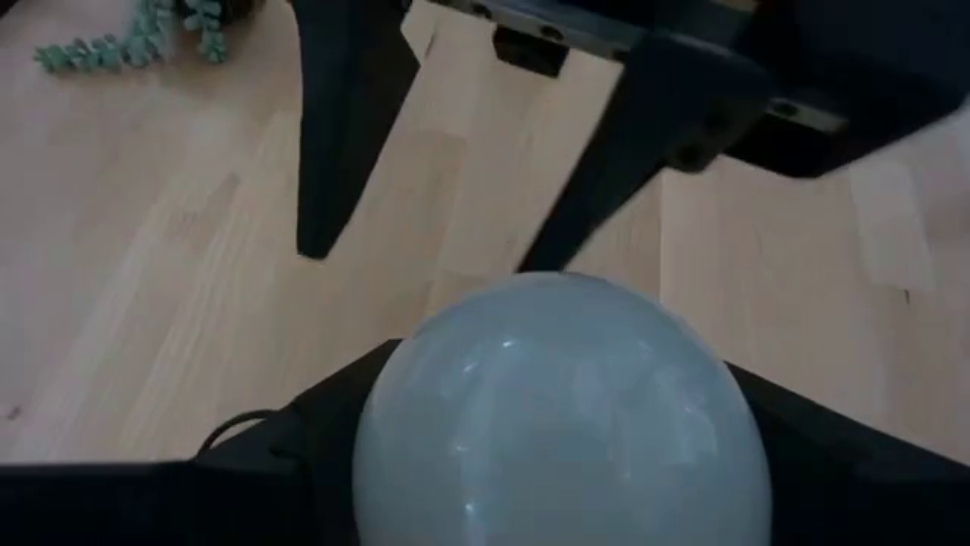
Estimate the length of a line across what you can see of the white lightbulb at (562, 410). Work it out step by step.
Physical size ≈ 5.7 cm
Endpoints: (366, 410), (747, 410)
Size in pixels = 747 − 366 = 381 px
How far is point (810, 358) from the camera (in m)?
0.256
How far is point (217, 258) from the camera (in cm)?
27.0
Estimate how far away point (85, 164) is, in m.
0.292
